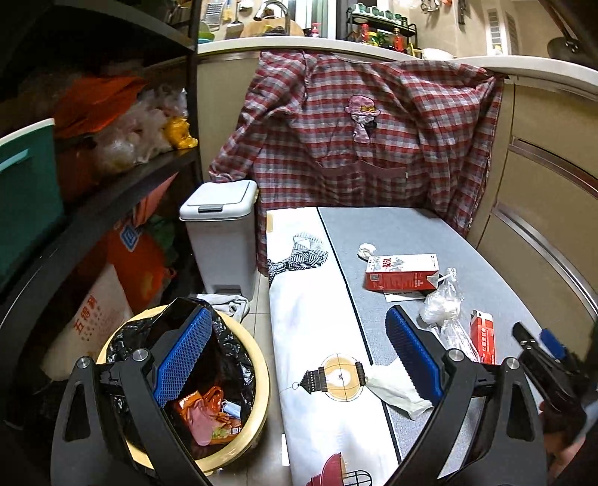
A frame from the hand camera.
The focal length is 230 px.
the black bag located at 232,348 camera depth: 0.286 m.
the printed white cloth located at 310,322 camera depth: 0.310 m.
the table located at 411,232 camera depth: 0.535 m.
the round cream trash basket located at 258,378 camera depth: 0.254 m.
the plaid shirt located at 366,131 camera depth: 0.617 m.
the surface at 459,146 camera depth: 0.448 m.
